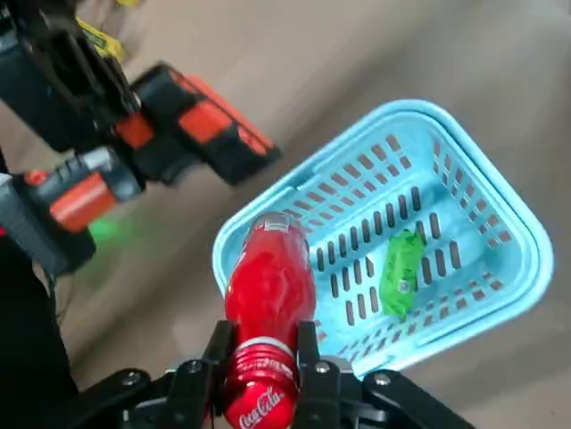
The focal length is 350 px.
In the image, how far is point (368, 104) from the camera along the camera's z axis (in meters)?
0.556

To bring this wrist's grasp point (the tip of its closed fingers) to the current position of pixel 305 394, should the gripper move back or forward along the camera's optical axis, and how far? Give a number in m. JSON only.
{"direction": "back", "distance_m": 0.065}

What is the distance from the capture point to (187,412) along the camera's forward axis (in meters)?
0.081

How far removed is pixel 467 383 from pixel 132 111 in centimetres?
50.3

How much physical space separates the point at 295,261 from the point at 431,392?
41.2cm

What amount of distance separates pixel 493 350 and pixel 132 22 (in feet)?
3.358

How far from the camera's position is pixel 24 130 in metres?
1.059

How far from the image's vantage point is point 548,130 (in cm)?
44.3

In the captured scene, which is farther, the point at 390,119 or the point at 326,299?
the point at 326,299

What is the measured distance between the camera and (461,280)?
0.459 m

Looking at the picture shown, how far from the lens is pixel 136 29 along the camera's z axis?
0.851 meters

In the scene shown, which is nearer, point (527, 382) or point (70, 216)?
point (70, 216)

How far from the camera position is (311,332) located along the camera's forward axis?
0.441ft

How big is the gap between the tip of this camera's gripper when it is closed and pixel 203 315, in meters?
0.544

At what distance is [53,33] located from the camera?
0.704 ft

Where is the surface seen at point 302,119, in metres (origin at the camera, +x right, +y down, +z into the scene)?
(0.027, -0.170, 0.608)

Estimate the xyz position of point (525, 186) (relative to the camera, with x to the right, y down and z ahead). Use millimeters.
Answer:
(311, -39, 448)

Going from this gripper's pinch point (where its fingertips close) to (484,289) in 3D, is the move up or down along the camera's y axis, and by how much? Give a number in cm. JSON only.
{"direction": "down", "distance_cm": 2.2}

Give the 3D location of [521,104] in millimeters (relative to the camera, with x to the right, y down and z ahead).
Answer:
(315, -150, 460)

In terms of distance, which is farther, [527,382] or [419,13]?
[419,13]

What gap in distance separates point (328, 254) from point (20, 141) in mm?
1066

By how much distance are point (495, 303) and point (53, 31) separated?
388 millimetres

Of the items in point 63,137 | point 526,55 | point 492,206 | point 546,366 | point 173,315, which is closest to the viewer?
point 63,137

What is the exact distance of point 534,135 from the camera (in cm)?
44.9

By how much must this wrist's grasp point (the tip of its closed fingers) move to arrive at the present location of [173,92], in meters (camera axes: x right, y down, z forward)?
(-0.076, -0.147, 0.101)

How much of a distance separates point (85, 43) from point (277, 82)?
0.444m

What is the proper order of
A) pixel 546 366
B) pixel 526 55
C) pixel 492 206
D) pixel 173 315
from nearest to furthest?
1. pixel 492 206
2. pixel 546 366
3. pixel 526 55
4. pixel 173 315
